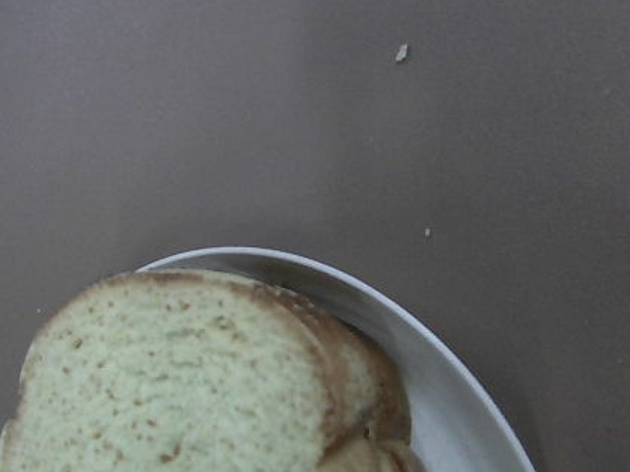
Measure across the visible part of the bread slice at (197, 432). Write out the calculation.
Actual size ≈ 10.9 cm
Edges: (3, 432), (409, 432)
Apparent size = 409 - 3 = 406 px
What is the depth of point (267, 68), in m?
0.255
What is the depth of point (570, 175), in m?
0.196
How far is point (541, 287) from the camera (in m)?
0.197
